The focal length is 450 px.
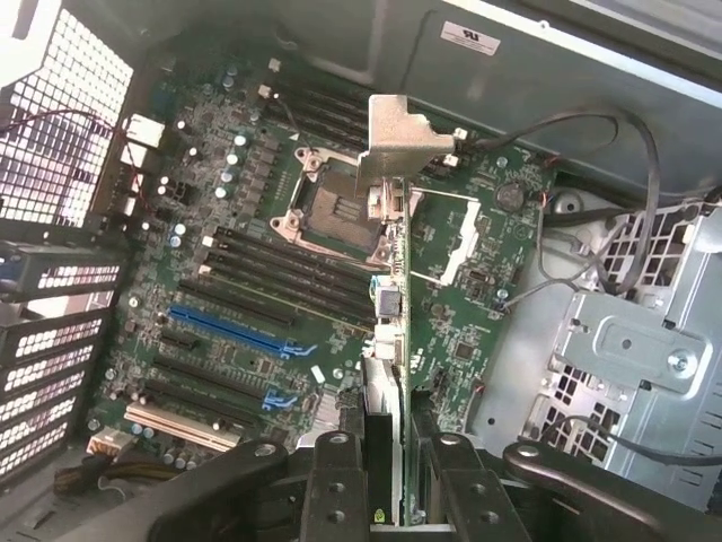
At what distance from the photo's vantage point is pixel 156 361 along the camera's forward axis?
0.333 m

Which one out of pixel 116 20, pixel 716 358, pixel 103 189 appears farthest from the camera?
pixel 103 189

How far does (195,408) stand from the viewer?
33.8cm

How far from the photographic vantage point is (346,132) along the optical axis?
334 millimetres

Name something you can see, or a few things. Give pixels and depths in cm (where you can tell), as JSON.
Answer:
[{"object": "gpu", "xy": [389, 296]}, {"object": "CPU socket", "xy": [328, 208], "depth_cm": 33.6}]

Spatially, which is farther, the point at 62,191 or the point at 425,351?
the point at 425,351

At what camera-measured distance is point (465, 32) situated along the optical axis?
226mm

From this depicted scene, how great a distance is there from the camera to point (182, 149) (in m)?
0.333

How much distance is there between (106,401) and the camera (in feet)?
1.112

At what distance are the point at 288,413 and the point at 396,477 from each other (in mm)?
232

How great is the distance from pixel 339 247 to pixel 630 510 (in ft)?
0.893

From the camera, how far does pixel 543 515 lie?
0.098 meters

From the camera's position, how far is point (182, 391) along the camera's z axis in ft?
1.108

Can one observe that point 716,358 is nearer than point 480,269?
Yes

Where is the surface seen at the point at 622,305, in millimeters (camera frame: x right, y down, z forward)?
(159, 17, 266)

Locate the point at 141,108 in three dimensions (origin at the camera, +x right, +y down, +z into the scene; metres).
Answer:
(-0.155, -0.119, 0.313)

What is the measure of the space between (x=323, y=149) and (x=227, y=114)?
0.077m

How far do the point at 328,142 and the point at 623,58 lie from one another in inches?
7.87
